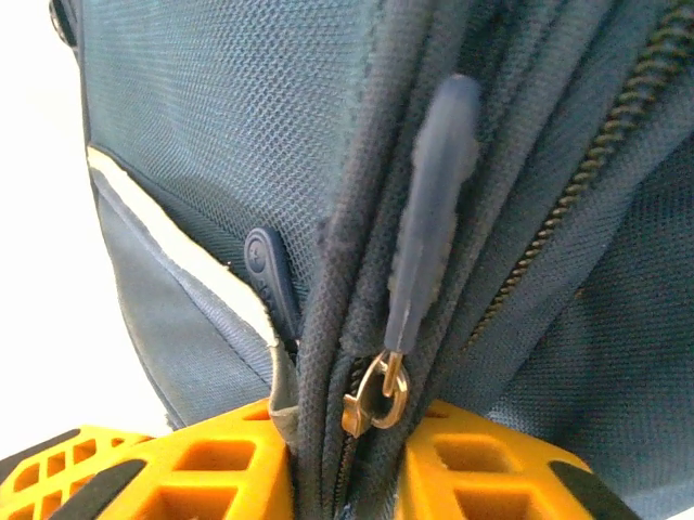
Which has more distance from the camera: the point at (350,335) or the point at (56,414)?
The point at (56,414)

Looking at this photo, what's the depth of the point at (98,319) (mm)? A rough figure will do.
629 millimetres

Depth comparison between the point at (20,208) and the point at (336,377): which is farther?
The point at (20,208)

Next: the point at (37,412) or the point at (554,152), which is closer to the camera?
The point at (554,152)

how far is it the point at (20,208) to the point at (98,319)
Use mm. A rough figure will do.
183 millimetres

